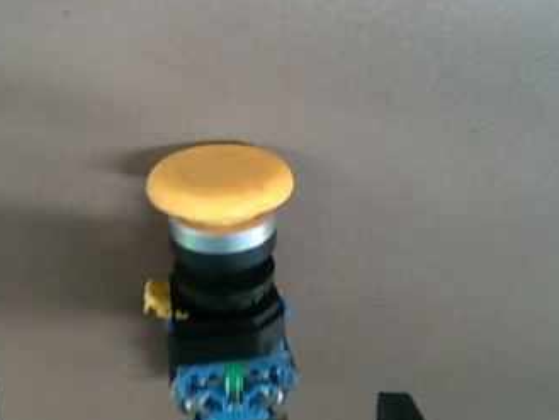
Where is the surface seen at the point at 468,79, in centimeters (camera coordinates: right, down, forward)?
(5.5, -3.8, 19.5)

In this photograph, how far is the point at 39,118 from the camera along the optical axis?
6.88 inches

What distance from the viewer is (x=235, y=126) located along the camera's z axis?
18.7 centimetres

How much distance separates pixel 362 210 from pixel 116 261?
0.077 metres

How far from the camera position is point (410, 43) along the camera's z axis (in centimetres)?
18.7

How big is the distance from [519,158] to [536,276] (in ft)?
0.144

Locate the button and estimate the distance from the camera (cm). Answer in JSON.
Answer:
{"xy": [220, 295], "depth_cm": 17.5}

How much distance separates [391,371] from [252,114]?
0.105 m

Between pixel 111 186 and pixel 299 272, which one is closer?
pixel 111 186

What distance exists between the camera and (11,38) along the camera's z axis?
0.165 m

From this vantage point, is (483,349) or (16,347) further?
(483,349)

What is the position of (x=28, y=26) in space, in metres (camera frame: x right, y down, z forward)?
(-0.066, -0.048, 0.165)

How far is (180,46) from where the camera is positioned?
0.175 meters

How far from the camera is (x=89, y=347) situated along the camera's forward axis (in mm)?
206

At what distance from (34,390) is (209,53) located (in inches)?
4.76

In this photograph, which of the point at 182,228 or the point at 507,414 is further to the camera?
the point at 507,414

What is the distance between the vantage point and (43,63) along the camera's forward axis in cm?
16.9

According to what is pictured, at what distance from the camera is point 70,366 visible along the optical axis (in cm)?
20.7
